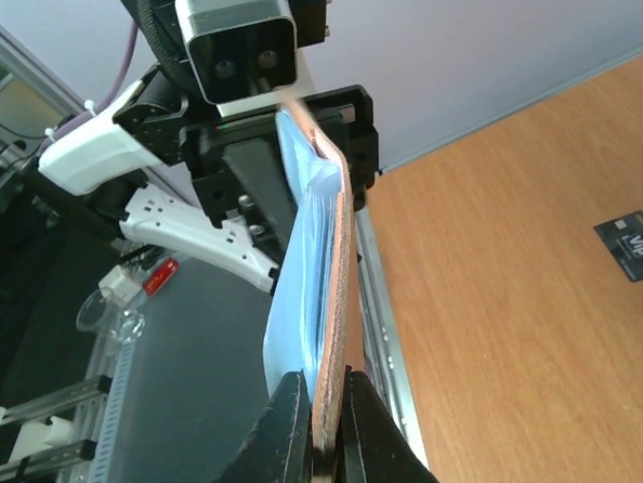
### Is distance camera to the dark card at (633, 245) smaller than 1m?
yes

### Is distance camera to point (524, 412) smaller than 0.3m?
no

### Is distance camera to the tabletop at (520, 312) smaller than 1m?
yes

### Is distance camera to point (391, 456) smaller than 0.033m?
no

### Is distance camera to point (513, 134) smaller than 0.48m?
no

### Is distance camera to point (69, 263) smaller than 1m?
no

